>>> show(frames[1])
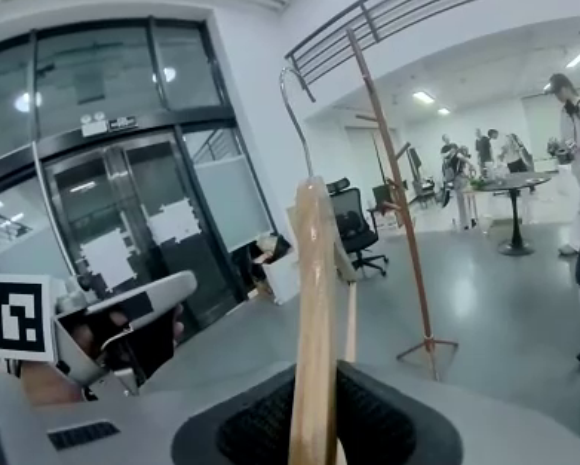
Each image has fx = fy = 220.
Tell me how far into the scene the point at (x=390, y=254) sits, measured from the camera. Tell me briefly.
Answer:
Somewhere near 2.95 m.
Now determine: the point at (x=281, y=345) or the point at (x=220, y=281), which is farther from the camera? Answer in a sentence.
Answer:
It's the point at (x=220, y=281).
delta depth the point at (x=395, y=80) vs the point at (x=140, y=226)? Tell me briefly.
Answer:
Just about 0.45 m.
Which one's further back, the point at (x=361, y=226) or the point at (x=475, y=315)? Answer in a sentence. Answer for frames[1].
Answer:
It's the point at (x=361, y=226).
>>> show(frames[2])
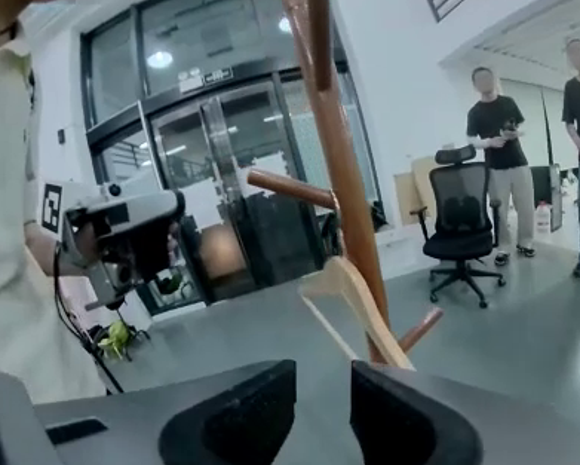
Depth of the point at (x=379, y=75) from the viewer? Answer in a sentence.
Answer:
The point at (x=379, y=75) sits about 2.35 m away.
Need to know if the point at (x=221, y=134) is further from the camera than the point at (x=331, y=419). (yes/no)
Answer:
yes
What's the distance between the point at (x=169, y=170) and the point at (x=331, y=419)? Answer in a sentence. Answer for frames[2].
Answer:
I get 3.15 m.
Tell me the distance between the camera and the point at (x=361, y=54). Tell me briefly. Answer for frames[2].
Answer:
Around 2.30 m.
